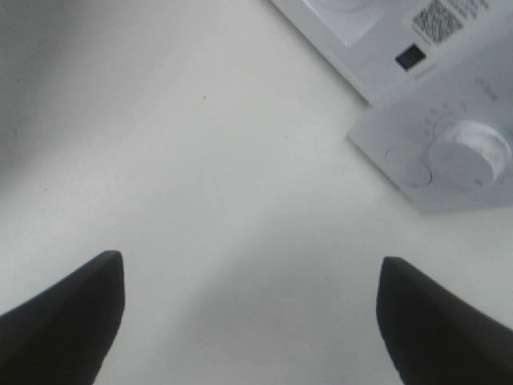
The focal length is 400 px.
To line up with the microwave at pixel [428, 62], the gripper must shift right.
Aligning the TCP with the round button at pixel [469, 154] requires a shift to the right.
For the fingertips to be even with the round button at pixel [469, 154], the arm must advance 9.4 cm.
